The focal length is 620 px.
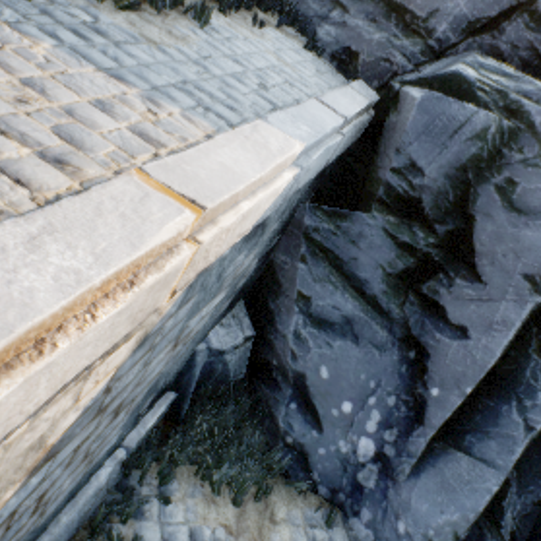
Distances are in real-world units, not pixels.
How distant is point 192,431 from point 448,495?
2.70m

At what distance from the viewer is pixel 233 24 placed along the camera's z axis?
6.93 metres

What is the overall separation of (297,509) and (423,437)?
4.89 feet

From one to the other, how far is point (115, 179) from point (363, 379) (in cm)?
452

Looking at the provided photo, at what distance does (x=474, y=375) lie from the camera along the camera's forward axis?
6.35 meters

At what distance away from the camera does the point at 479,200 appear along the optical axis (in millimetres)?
6486

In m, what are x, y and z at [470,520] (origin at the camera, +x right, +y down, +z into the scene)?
(2.08, 2.55, 6.26)

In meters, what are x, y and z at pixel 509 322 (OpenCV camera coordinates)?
(2.52, 0.54, 6.25)

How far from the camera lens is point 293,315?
261 inches

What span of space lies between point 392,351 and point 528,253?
1.80 m

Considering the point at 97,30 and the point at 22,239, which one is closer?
the point at 22,239

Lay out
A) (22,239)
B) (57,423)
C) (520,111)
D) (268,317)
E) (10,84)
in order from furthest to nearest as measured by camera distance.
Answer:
1. (268,317)
2. (520,111)
3. (10,84)
4. (57,423)
5. (22,239)

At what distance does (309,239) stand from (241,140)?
282cm

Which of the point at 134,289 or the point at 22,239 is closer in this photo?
the point at 22,239

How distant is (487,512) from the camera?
684cm

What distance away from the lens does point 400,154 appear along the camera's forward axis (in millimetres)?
6379

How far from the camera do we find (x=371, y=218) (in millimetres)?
6566

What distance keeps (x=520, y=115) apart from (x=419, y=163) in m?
1.28

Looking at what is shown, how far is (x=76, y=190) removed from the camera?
2.80 metres

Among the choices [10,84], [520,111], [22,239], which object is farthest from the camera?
[520,111]

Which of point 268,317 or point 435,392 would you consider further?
point 268,317

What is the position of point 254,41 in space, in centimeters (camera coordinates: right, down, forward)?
(-13, -254, 680)

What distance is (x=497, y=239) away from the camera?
20.9ft
